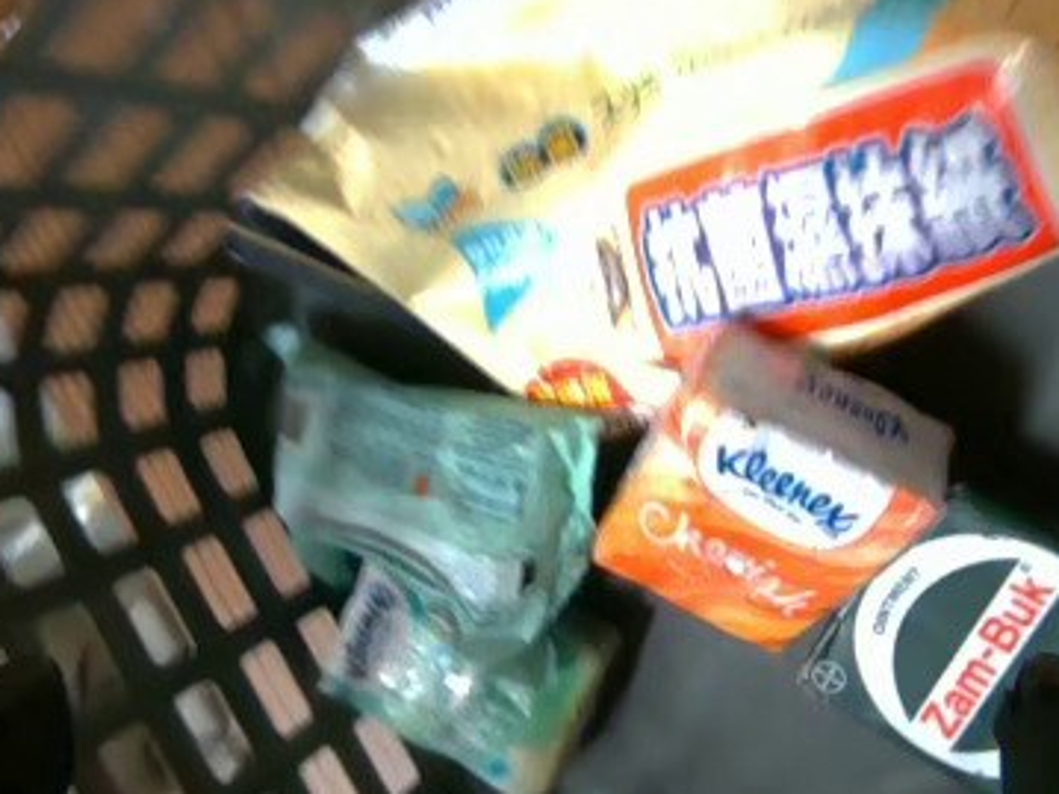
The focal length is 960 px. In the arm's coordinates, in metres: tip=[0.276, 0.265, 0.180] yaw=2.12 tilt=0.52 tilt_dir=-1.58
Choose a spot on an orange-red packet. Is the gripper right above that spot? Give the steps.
Orange-red packet: pixel (789, 476)
Going straight down, the gripper lands at: (756, 459)
Offset right in the image ≈ 0.006 m
Offset up in the image ≈ -0.002 m
Image right, in the arm's axes = (cos(yaw), sin(yaw)) = (cos(2.12), sin(2.12)) = (-0.522, 0.853)
Image up, in the arm's axes = (-sin(yaw), cos(yaw)) = (-0.853, -0.522)
Move = offset right × image right + offset up × image up = 0.006 × (-0.522, 0.853) + (-0.002) × (-0.853, -0.522) = (-0.001, 0.006) m
Target = tip + move = (0.276, 0.265) + (-0.001, 0.006) = (0.275, 0.271) m
Distance to move = √((-0.001)² + 0.006²) = 0.006 m
Lined up (within 0.02 m)? 0.006 < 0.02, so yes
